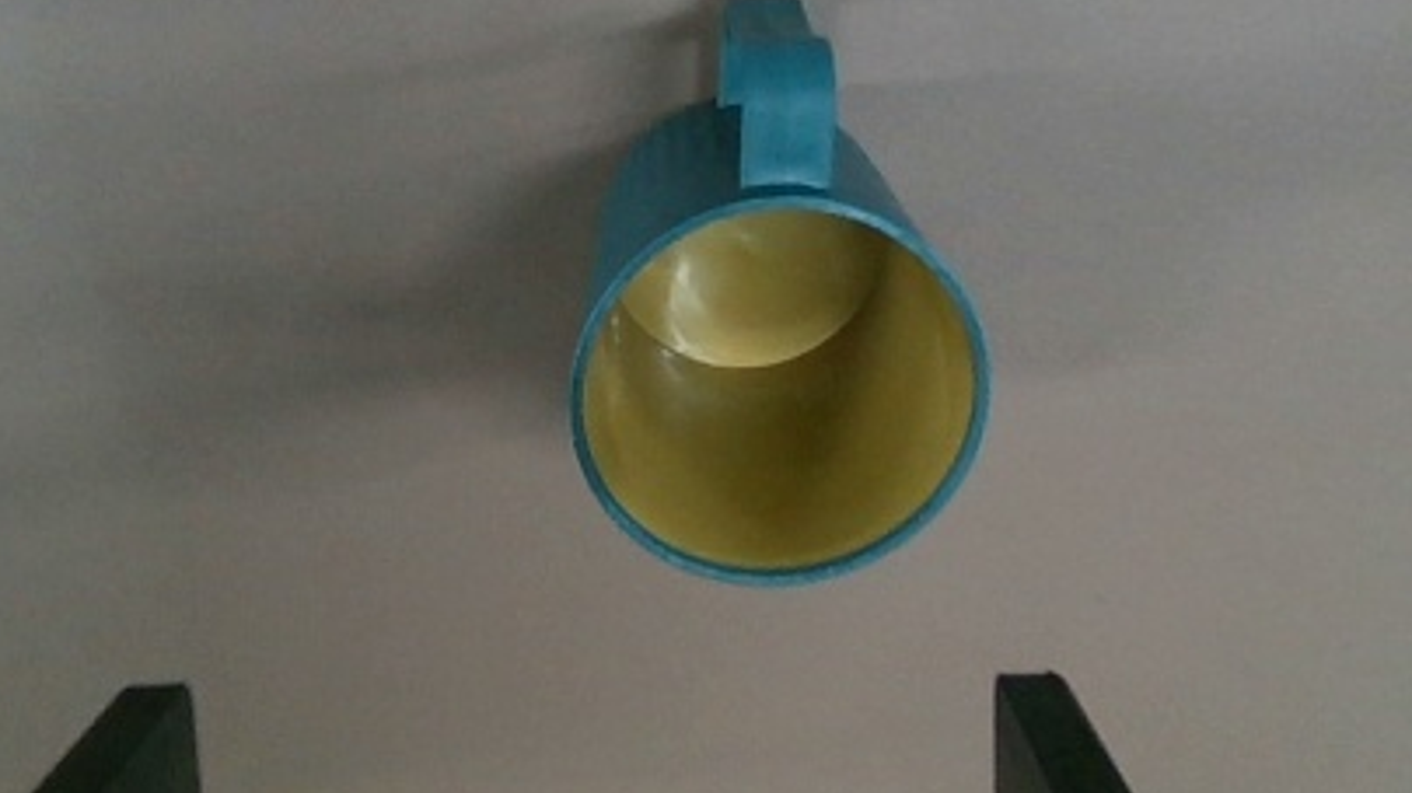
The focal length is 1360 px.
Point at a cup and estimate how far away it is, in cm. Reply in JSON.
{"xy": [781, 354], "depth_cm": 35.1}
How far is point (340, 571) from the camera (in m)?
0.377
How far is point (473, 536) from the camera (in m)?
0.374
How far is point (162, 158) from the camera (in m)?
0.338
